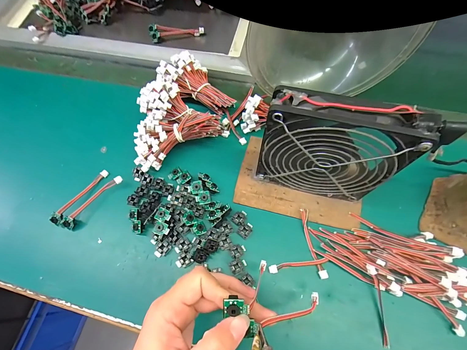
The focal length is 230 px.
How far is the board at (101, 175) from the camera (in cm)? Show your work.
Opposite edges: (105, 169), (52, 223)
Physical span ~ 9.3 cm
Span in the image = sqrt((105 - 52)**2 + (223 - 169)**2) = 76 px
Distance from the camera = focal length * physical span / span in the image = 230 * 9.3 / 76 = 28.1 cm
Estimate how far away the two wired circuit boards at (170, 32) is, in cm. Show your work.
Opposite edges: (149, 33), (205, 33)
Physical span ~ 9.5 cm
Span in the image = 205 - 149 = 56 px
Distance from the camera = focal length * physical span / span in the image = 230 * 9.5 / 56 = 39.0 cm
